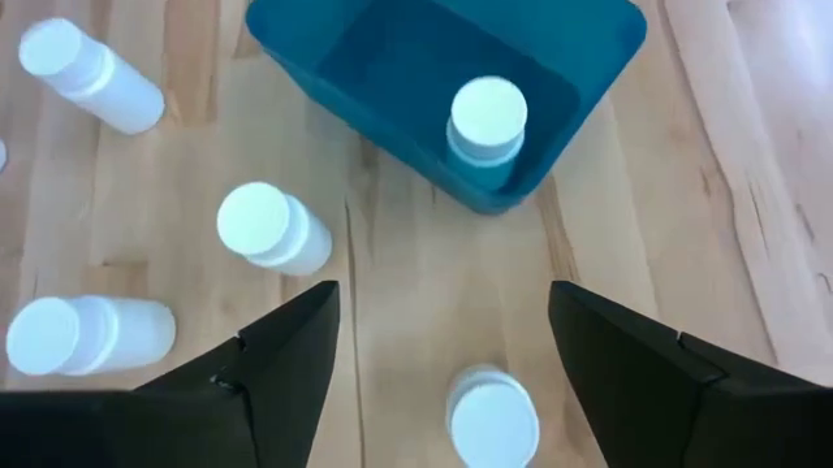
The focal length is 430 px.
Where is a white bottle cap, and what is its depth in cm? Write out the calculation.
Position in the image: (59, 52)
Opposite edges: (43, 79), (80, 29)
Apparent span = sqrt((80 - 43)^2 + (79 - 29)^2) = 62 px
True span: about 3.4 cm
Distance = focal length * true span / apparent span = 430 * 3.4 / 62 = 23.6 cm
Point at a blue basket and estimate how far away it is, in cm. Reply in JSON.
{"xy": [380, 56], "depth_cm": 29.2}
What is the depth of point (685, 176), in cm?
25.7
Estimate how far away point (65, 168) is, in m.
0.293
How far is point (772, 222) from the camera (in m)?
0.246
